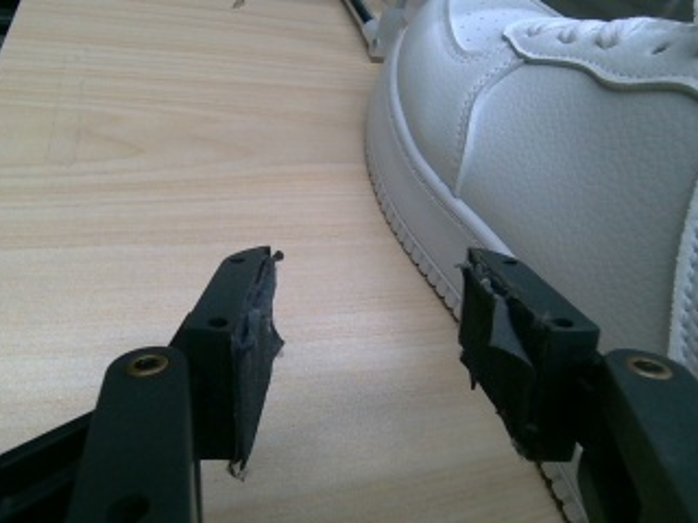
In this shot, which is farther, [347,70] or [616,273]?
[347,70]

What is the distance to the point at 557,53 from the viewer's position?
0.137 metres

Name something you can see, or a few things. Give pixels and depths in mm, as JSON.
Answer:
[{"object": "bench", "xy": [138, 164], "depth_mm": 170}]

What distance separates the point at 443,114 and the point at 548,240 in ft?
0.192

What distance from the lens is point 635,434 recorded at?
2.24 inches

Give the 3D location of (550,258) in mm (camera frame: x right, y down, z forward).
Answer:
(51, -1, 121)

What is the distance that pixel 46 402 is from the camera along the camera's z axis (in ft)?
0.360

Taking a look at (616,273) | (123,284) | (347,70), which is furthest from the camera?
(347,70)

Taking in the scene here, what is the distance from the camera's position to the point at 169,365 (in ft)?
0.219

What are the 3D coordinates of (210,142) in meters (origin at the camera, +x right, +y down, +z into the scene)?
(-0.056, -0.048, 0.188)

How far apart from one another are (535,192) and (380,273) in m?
0.057

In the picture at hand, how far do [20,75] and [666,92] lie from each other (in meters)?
0.225

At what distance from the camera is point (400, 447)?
0.124 m

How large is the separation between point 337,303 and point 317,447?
0.046 meters

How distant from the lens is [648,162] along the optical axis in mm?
102

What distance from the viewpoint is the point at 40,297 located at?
12.7 centimetres

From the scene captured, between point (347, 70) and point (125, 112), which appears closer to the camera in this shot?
point (125, 112)

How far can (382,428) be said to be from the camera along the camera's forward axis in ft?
0.414
